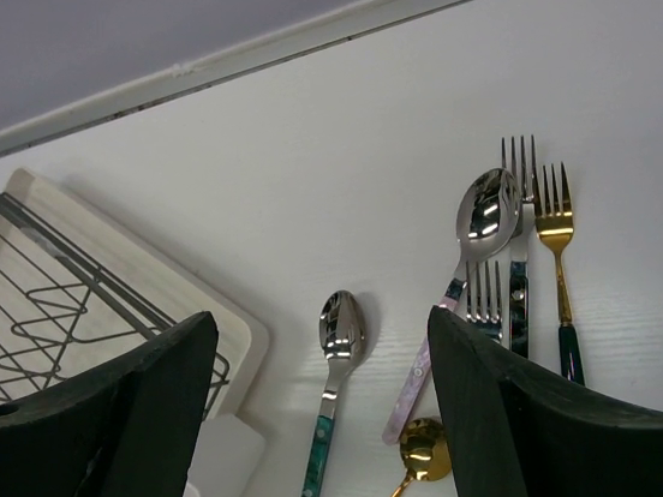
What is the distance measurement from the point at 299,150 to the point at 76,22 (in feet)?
0.82

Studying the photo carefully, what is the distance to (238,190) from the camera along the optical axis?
1.454 feet

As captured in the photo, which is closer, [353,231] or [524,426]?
[524,426]

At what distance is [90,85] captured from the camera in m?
0.55

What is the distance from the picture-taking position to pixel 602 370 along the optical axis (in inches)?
11.49

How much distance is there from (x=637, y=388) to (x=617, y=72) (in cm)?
21.0

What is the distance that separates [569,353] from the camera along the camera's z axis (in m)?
0.30

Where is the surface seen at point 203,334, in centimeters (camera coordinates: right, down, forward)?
(-3.6, 2.4, 13.2)

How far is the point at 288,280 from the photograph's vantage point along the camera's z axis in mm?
402

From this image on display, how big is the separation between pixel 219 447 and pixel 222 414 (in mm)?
55

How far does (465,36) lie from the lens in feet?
1.23

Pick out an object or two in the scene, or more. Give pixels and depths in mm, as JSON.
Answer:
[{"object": "teal-handled spoon", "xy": [330, 384], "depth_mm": 363}, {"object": "gold spoon", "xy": [420, 455], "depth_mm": 306}, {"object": "pink-handled spoon", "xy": [482, 216], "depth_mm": 317}]

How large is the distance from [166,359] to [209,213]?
1.185 ft

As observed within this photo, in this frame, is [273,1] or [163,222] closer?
[273,1]

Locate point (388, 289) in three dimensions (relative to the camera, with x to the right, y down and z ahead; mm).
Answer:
(44, 32, 363)

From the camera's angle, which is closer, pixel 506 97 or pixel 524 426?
pixel 524 426

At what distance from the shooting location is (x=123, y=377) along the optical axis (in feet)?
0.29

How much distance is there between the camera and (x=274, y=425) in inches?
15.08
